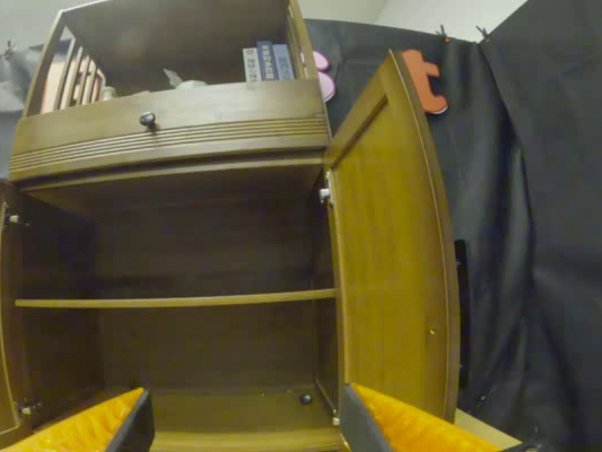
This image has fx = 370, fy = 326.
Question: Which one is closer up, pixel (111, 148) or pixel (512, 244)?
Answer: pixel (111, 148)

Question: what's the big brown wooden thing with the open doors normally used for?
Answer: storing things

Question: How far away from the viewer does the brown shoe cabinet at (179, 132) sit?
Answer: 552 millimeters

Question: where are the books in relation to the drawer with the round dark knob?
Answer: The books are standing above the drawer, in the open upper compartment.

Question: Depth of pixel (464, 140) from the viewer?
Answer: 1123 millimeters

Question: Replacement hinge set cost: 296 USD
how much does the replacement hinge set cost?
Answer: The replacement hinge set costs 296 USD.

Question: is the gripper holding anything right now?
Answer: no, nothing

